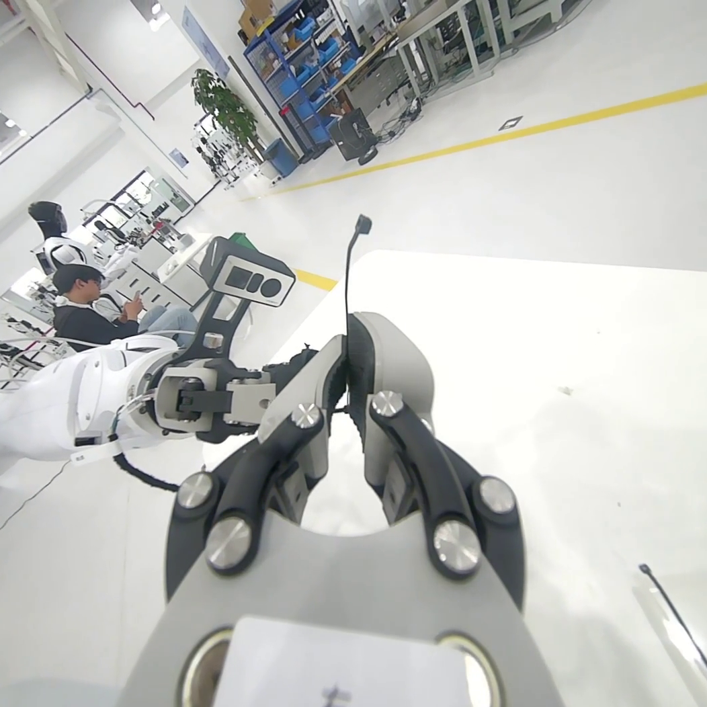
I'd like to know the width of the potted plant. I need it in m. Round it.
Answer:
0.5
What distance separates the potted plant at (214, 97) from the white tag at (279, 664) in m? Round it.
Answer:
5.6
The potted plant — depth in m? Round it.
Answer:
4.2
